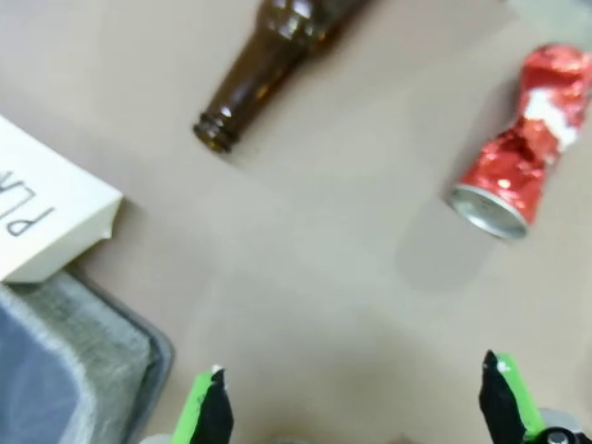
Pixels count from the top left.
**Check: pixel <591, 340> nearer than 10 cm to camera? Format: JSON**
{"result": false}

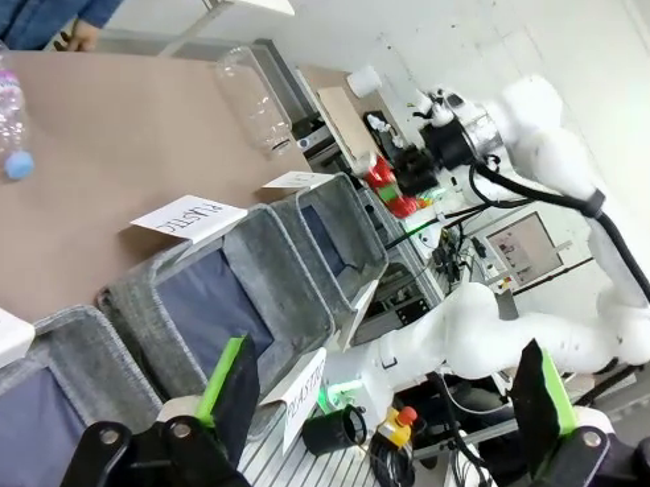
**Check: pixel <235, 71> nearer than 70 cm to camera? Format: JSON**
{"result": false}

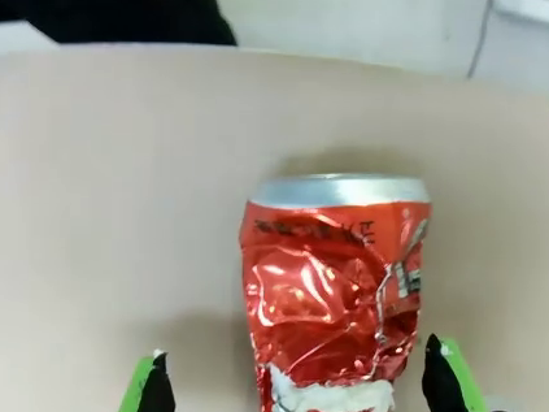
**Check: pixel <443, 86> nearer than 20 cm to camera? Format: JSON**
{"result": true}

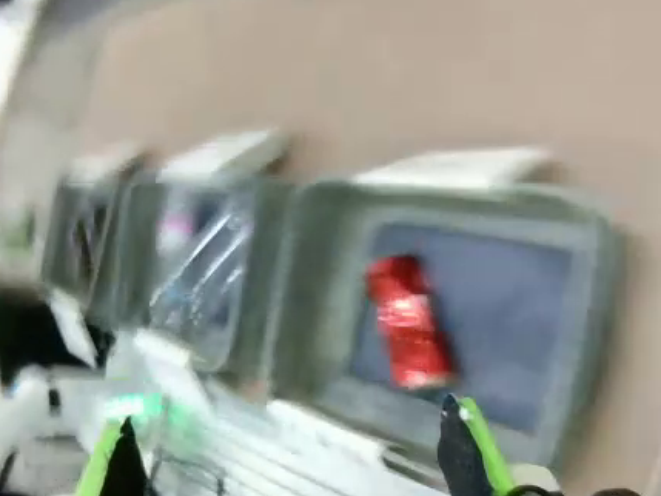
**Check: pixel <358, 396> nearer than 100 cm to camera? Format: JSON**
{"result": true}

